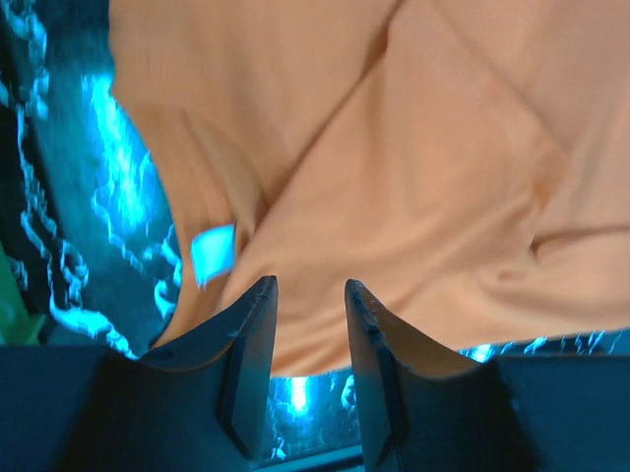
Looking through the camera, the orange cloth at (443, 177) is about 232mm away.
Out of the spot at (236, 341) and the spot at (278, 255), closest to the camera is the spot at (236, 341).
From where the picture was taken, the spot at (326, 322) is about 252mm away.
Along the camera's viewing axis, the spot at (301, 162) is 198mm out.
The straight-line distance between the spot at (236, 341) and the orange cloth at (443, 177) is 185mm.
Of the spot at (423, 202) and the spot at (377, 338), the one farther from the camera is the spot at (423, 202).
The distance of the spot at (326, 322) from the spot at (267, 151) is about 118mm.
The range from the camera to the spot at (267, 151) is 196mm.
